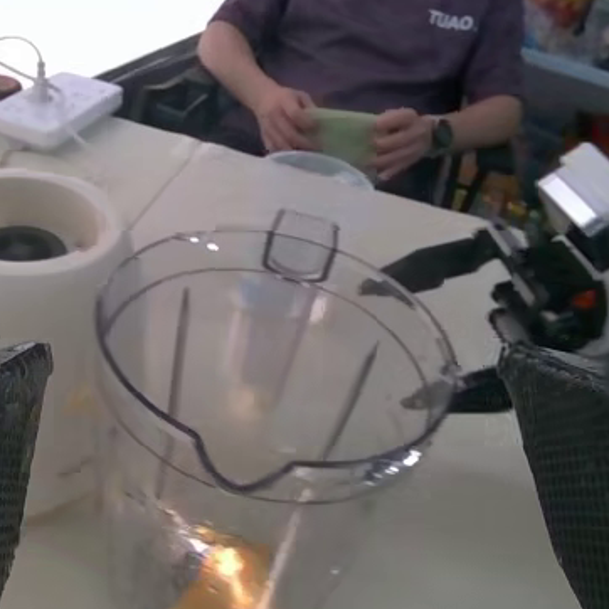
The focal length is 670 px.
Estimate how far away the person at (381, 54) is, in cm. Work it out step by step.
Real size ≈ 53.6 cm
Opposite edges: (199, 54), (520, 54)
Size in pixels = 520 - 199 = 321 px
Depth = focal length × real size / size in pixels = 670 × 53.6 / 321 = 111.9 cm
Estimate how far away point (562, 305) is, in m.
0.335
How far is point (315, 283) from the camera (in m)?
0.283
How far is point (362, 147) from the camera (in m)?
0.942
